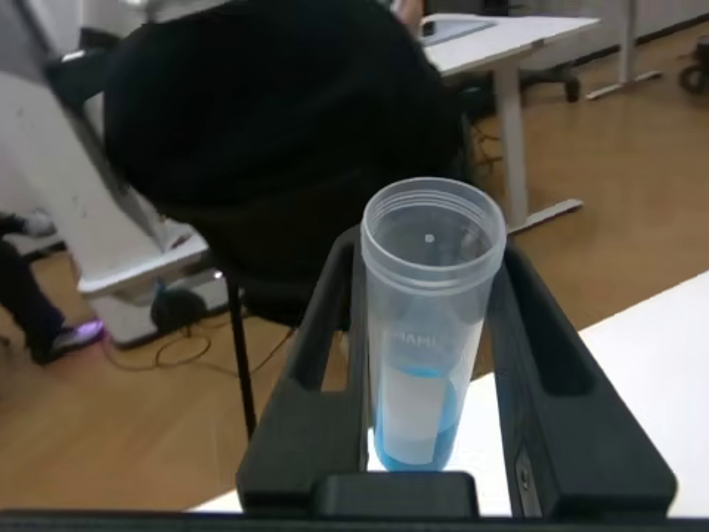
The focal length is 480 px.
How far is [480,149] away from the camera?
264.4 centimetres

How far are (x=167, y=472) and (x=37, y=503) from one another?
0.377 meters

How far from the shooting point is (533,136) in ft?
8.520

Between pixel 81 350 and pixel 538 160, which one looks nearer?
pixel 81 350

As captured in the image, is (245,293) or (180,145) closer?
(180,145)

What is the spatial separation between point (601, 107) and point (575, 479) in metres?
3.161

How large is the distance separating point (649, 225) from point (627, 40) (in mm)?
1654

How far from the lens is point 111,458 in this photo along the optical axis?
1.430 m

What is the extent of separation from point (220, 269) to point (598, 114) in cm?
244.6

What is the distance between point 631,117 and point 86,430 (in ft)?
9.399

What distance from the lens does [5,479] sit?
4.845 feet

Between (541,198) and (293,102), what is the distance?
1.584 meters

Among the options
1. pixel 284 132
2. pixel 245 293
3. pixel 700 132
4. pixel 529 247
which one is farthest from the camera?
pixel 700 132

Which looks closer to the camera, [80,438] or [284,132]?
[284,132]

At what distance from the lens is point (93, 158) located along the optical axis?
159.8 centimetres

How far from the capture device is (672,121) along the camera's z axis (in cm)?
231.8

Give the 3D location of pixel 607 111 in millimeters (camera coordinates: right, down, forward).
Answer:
(1450, -883, 2631)

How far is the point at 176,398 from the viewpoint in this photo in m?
1.576

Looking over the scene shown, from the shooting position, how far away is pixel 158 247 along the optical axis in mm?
1805

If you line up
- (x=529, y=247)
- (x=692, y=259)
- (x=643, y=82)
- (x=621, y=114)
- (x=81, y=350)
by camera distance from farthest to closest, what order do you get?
1. (x=643, y=82)
2. (x=621, y=114)
3. (x=81, y=350)
4. (x=529, y=247)
5. (x=692, y=259)

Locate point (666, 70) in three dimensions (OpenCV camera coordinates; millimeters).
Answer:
(2018, -1265, 2938)

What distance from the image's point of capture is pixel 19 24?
54.58 inches

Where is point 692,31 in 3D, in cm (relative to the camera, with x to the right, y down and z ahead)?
(261.4, -181.4, 350.6)
